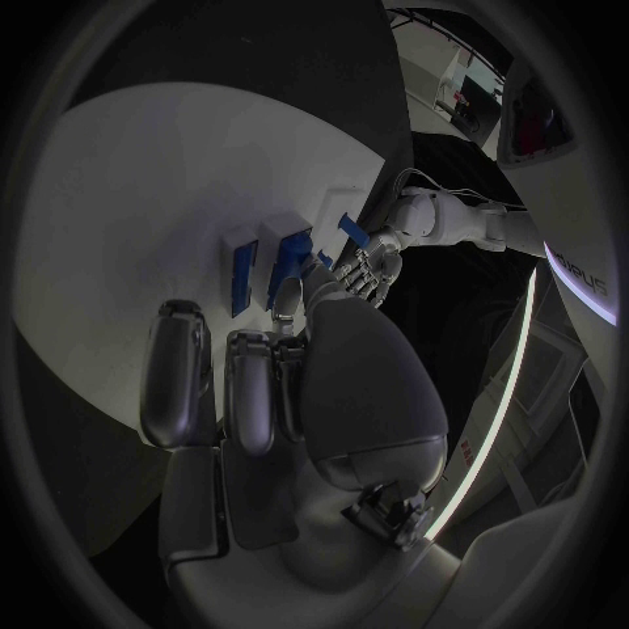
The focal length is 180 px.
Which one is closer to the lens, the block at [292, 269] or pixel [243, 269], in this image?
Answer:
Should be pixel [243, 269].
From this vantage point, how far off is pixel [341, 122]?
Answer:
10.3 cm.
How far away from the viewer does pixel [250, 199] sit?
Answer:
It's 8.9 cm away.
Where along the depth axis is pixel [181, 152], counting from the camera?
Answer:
Looks like 4.5 cm.
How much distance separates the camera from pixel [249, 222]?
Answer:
Depth: 9.9 cm.
